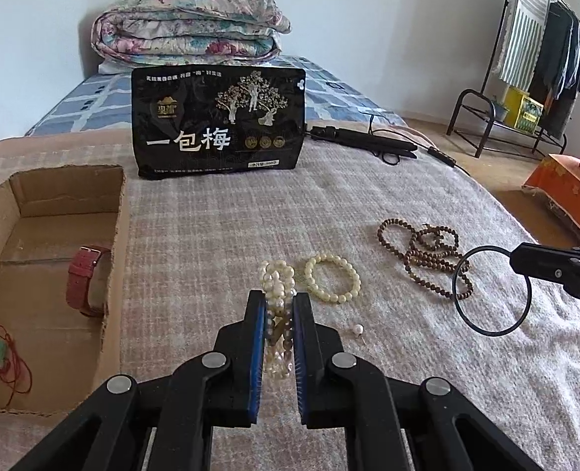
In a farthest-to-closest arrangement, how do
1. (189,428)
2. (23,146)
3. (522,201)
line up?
(522,201) → (23,146) → (189,428)

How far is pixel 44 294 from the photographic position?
0.697 feet

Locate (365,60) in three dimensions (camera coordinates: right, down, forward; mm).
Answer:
(469, -1058, 1609)

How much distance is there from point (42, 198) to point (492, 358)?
0.53 meters

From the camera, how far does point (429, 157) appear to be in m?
0.59

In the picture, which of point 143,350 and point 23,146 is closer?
point 143,350

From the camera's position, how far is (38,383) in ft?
0.51

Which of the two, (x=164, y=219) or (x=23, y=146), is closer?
(x=164, y=219)

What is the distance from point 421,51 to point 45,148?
209.9 centimetres

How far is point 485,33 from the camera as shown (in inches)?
62.28

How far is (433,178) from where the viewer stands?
0.52m

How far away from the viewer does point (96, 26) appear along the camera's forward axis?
700 mm

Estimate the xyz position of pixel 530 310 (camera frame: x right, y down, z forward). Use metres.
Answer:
(0.311, 0.100, 0.297)

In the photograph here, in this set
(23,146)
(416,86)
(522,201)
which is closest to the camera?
(23,146)

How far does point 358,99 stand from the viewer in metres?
0.93

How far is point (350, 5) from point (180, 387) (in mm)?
1884

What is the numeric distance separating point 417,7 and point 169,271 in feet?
6.80

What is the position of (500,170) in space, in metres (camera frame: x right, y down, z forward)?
(1.352, -0.396, 1.594)

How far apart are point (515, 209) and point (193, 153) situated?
4.976 feet

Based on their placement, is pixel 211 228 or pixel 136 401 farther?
pixel 211 228

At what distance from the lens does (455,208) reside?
44.3 cm

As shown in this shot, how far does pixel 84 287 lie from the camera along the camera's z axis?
7.25 inches

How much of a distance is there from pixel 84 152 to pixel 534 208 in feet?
6.26
